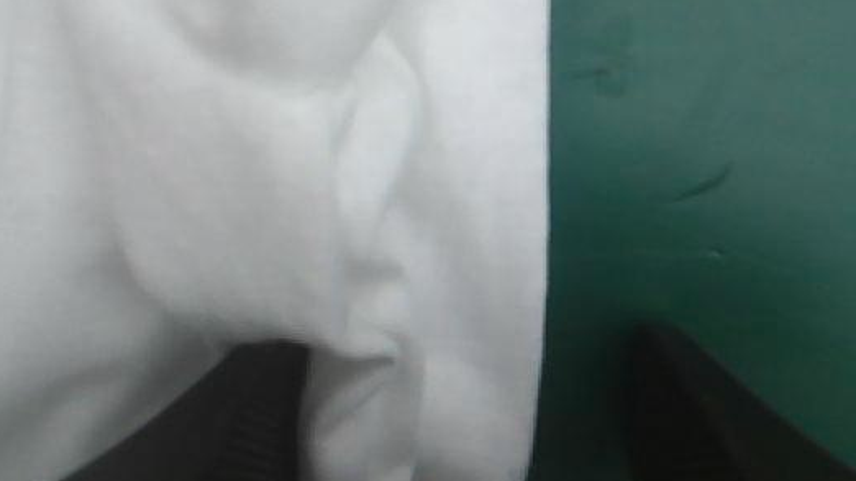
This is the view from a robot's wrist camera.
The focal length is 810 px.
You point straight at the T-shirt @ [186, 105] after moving 0.035m to the left and 0.045m up.
